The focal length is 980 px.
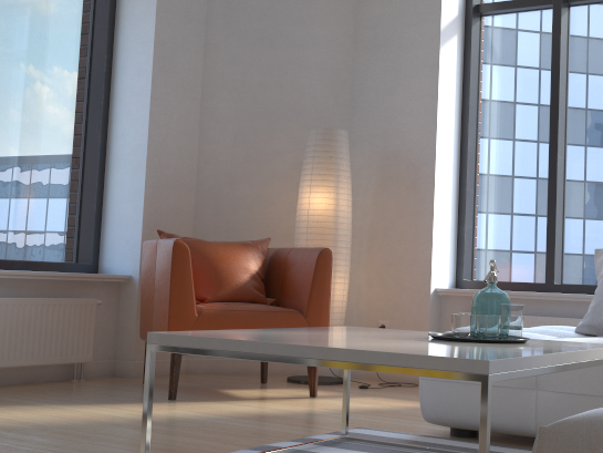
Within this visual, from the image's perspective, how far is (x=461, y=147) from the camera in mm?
6404

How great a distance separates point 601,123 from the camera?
5.99 m

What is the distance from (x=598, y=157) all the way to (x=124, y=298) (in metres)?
3.02

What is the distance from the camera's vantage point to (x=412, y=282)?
6.17 metres

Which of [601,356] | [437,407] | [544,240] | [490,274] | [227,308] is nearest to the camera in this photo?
[601,356]

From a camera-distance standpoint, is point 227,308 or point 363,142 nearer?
point 227,308

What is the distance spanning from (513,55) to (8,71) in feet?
10.3

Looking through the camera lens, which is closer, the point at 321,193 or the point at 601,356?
the point at 601,356

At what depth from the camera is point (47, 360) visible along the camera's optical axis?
544 centimetres

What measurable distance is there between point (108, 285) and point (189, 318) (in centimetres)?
117

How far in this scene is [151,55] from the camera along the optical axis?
6.02m

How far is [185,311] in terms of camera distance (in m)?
4.93

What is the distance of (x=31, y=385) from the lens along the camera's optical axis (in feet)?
17.5

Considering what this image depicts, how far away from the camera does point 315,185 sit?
596 cm

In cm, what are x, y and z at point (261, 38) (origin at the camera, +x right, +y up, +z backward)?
(-26, 123, -644)

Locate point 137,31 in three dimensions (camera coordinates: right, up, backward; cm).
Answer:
(-100, 120, -610)

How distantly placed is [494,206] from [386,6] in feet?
4.93

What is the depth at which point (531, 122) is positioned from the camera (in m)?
6.27

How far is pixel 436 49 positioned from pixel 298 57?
0.93 meters

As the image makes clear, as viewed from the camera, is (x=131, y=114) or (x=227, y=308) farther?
(x=131, y=114)

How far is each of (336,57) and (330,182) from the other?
1035 mm

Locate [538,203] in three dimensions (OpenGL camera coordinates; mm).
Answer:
(1520, 148, -6202)

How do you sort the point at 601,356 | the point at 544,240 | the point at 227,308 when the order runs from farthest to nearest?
the point at 544,240, the point at 227,308, the point at 601,356
